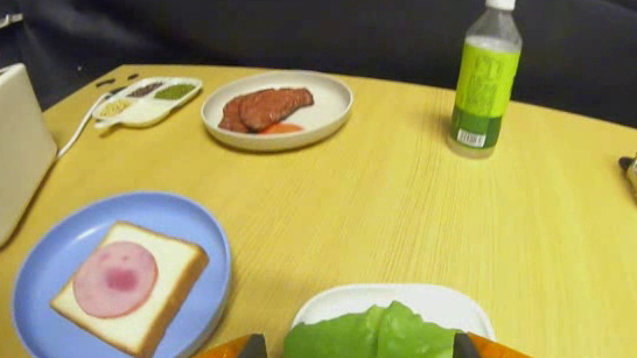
**Is the spot at (282, 159) nearer the camera than the spot at (558, 219), or is it the reverse?**
the spot at (558, 219)

**Which is the closer of the two, the spot at (600, 250) or the spot at (116, 79)?**
the spot at (600, 250)

**Is the spot at (537, 331) farther from the camera than the spot at (222, 245)? Reply YES or NO.**
NO

**Find the depth of the spot at (569, 278). Roughly is fine.**
10 in

